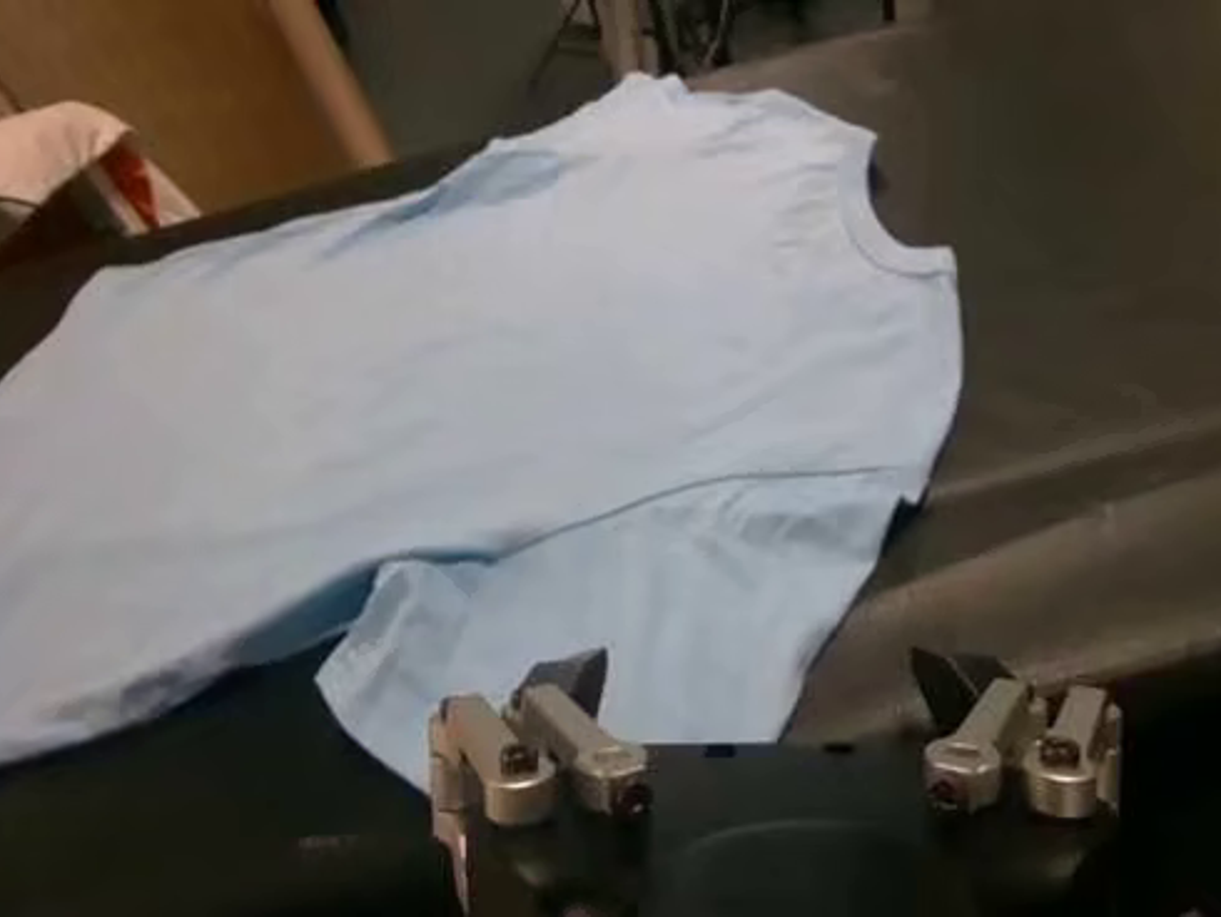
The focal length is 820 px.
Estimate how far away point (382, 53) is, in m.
4.064
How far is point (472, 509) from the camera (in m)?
0.342
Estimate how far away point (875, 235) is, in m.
0.427
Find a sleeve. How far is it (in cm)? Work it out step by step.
Location: (646, 599)
Edge pixels: (327, 661), (854, 597)
Size in pixels = √((854 - 327)² + (661 - 597)²) = 531 px
Real size ≈ 18.6 cm
Distance from the camera = focal length × real size / size in pixels = 820 × 18.6 / 531 = 28.7 cm
